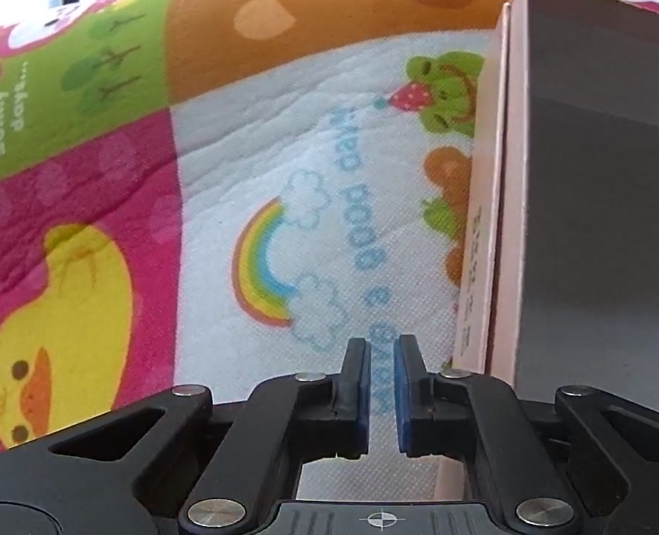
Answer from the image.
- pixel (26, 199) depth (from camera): 10.9 in.
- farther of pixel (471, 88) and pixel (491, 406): Pixel (471, 88).
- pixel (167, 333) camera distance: 8.8 in.
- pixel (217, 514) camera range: 2.5 in.
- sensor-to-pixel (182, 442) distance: 3.3 in.
